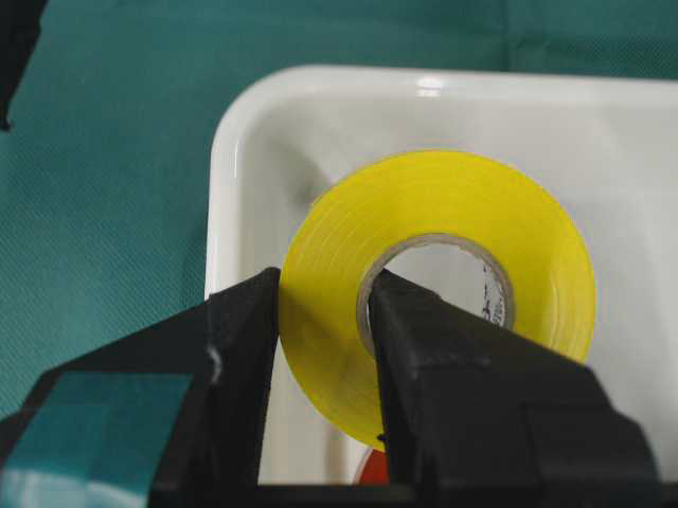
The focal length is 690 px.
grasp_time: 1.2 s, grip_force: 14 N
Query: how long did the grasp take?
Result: The grasp took 1.2 s.
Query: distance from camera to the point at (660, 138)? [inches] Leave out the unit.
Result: 8.6
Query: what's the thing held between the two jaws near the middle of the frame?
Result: a roll of yellow tape
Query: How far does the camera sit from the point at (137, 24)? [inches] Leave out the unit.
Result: 9.9
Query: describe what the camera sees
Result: A black gripper is holding a yellow roll of tape over a white tray on a green cloth, with part of something red visible below the roll.
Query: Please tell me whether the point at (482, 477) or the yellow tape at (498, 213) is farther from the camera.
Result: yellow tape at (498, 213)
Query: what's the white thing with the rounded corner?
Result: It's a white tray or shallow bin.
